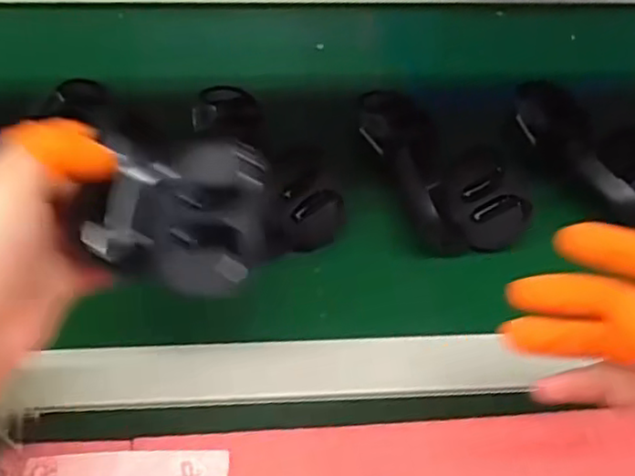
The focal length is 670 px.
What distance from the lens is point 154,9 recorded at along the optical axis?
0.709 meters

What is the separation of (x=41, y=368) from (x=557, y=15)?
0.625 m

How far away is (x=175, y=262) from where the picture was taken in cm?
37.0

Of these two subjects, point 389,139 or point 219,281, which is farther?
point 389,139

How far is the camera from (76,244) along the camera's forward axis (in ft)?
1.083

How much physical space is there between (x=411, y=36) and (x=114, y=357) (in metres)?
0.454

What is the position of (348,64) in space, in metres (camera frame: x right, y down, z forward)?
(0.031, -0.171, 0.663)

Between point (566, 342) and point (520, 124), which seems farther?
point (520, 124)

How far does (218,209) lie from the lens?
1.230 ft

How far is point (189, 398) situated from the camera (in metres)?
0.415

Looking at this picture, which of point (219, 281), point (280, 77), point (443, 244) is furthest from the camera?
point (280, 77)

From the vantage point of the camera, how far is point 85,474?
0.387 meters

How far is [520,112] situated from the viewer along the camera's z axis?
59.0cm

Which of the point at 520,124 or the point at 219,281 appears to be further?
the point at 520,124

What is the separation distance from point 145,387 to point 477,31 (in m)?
0.507

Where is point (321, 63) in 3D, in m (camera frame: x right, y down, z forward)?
(0.004, -0.172, 0.663)

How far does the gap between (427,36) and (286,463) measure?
0.465m

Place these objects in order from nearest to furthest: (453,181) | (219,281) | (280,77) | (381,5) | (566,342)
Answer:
1. (566,342)
2. (219,281)
3. (453,181)
4. (280,77)
5. (381,5)

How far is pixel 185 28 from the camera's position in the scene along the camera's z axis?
0.684 metres

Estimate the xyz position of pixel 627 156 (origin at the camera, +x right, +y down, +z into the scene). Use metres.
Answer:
(0.258, -0.068, 0.561)

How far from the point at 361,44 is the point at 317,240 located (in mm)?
260

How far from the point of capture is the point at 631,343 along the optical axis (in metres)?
0.280

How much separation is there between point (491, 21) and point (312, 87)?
8.80 inches
